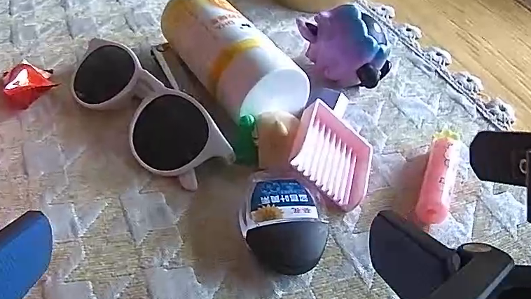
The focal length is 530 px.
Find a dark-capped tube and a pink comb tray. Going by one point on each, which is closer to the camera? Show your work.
Dark-capped tube: at (283, 226), depth ≈ 21.5 cm
Pink comb tray: at (330, 154), depth ≈ 25.5 cm
Depths: 21.5 < 25.5
Closer to the camera: dark-capped tube
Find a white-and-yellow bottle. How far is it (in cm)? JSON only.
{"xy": [232, 51], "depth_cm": 27.6}
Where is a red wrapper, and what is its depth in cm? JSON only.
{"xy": [27, 83], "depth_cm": 28.4}
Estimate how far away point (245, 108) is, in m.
0.262
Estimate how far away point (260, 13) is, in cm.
39.8
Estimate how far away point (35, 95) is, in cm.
29.3
